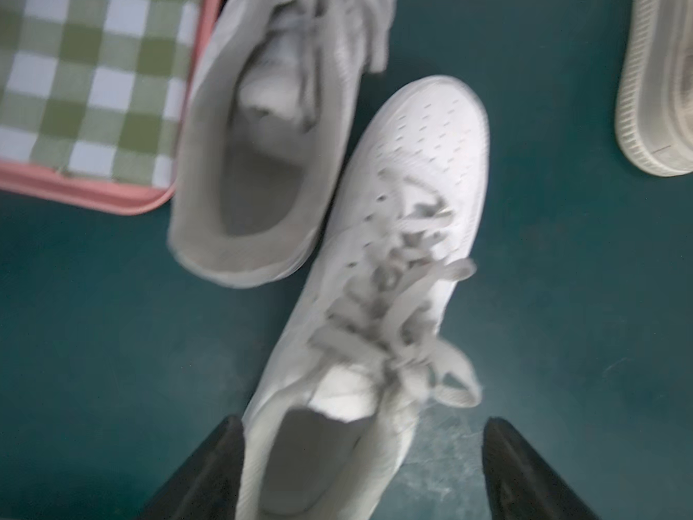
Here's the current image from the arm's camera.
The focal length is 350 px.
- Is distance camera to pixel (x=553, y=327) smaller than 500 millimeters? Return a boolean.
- True
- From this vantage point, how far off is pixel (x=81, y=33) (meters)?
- Roughly 0.226 meters.
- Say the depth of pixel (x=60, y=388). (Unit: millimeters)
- Roughly 242 millimeters.
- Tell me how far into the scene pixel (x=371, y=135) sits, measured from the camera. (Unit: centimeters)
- Roughly 20.9 centimeters.
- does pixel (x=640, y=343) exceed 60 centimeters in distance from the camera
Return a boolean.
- False
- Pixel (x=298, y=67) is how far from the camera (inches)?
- Roughly 6.7 inches.
